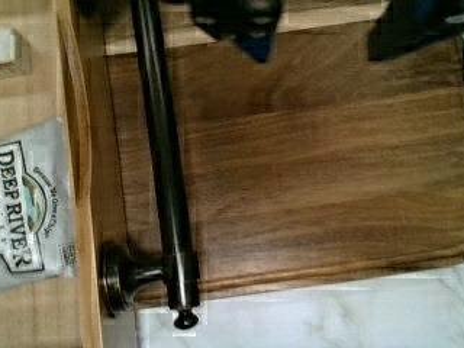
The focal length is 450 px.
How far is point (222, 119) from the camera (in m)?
0.392
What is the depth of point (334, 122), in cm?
38.9
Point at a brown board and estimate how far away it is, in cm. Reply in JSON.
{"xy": [322, 174], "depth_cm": 38.1}
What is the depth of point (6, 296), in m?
0.355
